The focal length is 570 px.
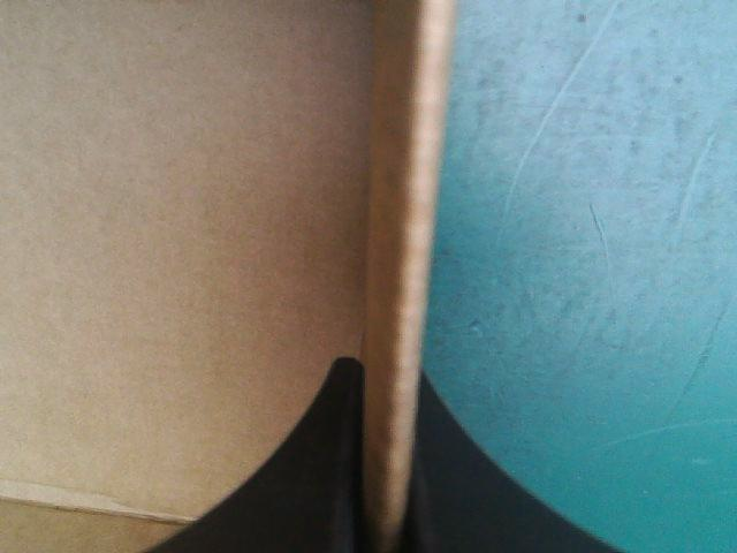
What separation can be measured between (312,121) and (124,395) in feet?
0.361

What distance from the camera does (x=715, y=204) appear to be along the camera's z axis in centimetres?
16.2

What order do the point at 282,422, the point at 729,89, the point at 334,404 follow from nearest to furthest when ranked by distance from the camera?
1. the point at 334,404
2. the point at 729,89
3. the point at 282,422

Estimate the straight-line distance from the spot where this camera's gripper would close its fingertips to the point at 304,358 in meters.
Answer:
0.062

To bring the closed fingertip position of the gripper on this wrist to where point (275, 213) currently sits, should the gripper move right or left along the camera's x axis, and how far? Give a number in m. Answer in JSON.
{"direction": "left", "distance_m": 0.029}

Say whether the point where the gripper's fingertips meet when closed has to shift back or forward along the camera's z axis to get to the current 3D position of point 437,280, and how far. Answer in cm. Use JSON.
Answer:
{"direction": "forward", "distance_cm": 5.2}

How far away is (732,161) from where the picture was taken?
0.158m

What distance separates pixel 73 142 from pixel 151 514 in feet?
0.420

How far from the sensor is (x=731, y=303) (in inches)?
6.63

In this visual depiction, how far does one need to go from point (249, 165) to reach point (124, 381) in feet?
0.277

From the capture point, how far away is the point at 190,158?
0.168 meters

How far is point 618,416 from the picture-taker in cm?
18.1

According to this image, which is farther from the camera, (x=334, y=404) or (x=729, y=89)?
(x=729, y=89)

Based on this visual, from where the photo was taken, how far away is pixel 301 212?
0.169 meters

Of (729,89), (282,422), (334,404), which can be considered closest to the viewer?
(334,404)

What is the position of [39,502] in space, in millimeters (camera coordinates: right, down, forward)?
(-116, 89, 203)

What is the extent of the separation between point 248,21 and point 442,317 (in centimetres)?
10.3

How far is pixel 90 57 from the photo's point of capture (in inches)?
6.44

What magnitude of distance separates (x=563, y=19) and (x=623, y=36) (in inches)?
0.65

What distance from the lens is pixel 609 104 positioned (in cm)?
15.7

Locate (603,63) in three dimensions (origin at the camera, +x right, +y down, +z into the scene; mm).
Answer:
(64, -50, 155)

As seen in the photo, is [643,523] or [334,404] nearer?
[334,404]

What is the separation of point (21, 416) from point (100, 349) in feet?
0.131

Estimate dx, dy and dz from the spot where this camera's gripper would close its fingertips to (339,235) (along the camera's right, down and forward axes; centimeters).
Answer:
(-1.0, -3.6, 4.8)

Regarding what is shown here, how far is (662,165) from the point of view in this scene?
16.0 cm

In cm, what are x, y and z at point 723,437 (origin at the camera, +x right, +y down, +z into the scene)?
(11.2, 5.9, 18.0)

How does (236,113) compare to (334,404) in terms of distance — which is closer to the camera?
(334,404)
